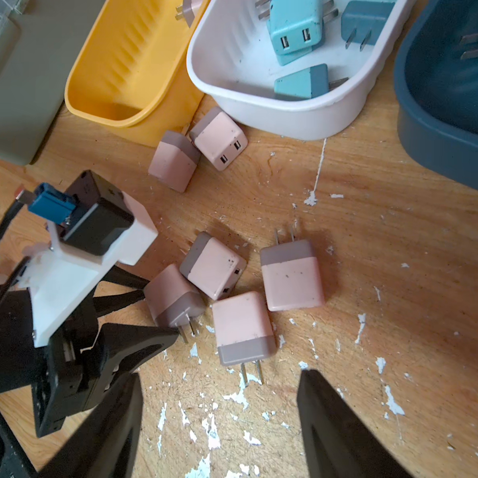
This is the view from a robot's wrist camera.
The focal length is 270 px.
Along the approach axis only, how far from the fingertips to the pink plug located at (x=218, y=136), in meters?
0.208 meters
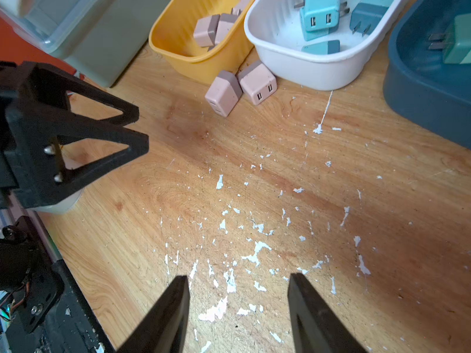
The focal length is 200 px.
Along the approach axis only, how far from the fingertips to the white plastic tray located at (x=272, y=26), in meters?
0.299 meters
